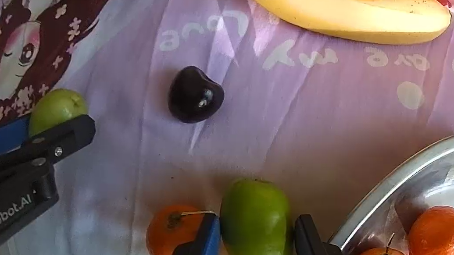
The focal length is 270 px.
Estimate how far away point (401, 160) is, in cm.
13.9
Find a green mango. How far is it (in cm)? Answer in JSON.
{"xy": [257, 230], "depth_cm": 11.5}
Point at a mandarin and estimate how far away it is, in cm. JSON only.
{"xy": [169, 230], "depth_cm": 12.0}
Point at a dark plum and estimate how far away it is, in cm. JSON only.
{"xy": [195, 100], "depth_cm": 13.3}
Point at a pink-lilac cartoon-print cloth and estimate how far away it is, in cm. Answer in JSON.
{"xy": [294, 114], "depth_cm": 14.7}
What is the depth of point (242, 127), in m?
0.148
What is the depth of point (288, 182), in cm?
14.4
